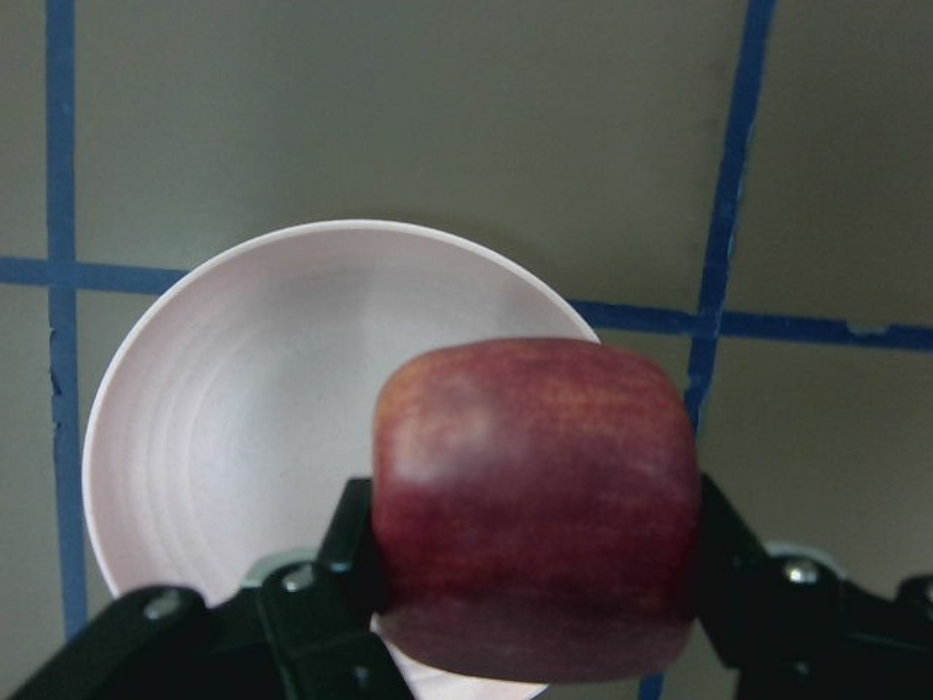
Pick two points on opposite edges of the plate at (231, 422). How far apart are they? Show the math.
Actual size ≈ 16.9 cm
Opposite edges: (88, 530), (475, 244)
Size in pixels = sqrt((475 - 88)^2 + (530 - 244)^2) = 481 px
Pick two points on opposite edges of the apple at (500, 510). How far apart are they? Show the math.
Actual size ≈ 6.6 cm
Opposite edges: (372, 510), (699, 510)
Size in pixels = 699 - 372 = 327 px
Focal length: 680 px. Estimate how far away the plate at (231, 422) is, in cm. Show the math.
Depth = focal length * actual size / size in pixels = 680 * 16.9 / 481 = 23.9 cm
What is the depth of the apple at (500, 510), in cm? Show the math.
Depth = focal length * actual size / size in pixels = 680 * 6.6 / 327 = 13.7 cm
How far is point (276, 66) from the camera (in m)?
0.24
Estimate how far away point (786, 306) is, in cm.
25.8
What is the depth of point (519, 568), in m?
0.14
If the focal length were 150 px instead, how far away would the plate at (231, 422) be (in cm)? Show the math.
Depth = focal length * actual size / size in pixels = 150 * 16.9 / 481 = 5.3 cm
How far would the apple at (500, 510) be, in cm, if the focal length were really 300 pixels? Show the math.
Depth = focal length * actual size / size in pixels = 300 * 6.6 / 327 = 6.1 cm
